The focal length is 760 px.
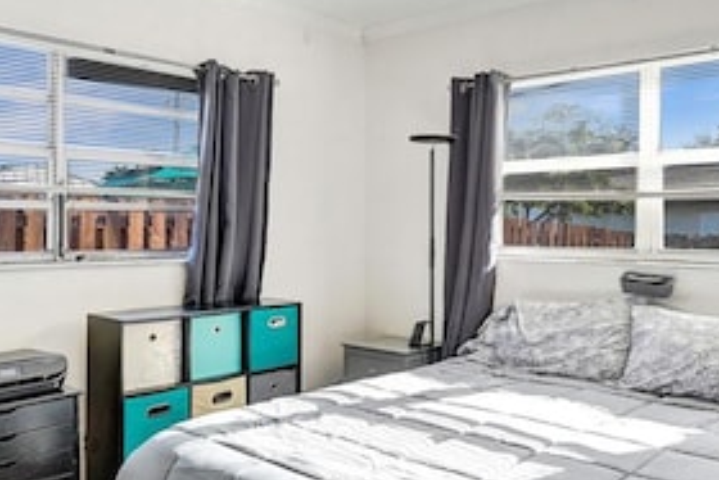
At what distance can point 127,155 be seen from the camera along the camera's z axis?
3823 mm

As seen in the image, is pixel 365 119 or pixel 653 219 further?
pixel 365 119

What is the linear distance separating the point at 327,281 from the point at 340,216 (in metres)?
0.41

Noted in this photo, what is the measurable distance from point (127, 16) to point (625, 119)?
8.16ft

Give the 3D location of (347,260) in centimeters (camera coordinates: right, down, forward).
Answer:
(-5, 12, 484)

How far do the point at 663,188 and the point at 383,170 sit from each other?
1849 mm

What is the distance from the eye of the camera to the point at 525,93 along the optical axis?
407cm

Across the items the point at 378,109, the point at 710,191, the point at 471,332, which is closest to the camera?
the point at 710,191

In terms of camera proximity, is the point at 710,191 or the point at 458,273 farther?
the point at 458,273

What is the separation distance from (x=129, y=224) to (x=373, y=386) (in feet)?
4.93

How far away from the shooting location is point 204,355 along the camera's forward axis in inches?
147

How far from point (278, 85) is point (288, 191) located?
1.99 ft

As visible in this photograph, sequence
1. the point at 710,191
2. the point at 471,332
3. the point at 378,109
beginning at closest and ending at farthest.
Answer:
the point at 710,191
the point at 471,332
the point at 378,109

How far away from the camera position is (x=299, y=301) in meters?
4.50

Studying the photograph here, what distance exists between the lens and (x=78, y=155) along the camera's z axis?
3665 mm

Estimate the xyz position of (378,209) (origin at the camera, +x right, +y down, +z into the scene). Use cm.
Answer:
(14, -21, 483)

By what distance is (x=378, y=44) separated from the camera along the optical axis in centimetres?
482

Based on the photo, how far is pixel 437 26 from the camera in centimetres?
445

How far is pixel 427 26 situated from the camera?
14.8ft

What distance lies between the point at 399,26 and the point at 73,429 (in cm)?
286

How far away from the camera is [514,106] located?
4114 millimetres

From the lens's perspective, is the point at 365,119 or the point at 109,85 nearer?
the point at 109,85

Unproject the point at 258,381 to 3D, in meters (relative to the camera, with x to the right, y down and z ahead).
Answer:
(-0.49, 0.70, 3.98)
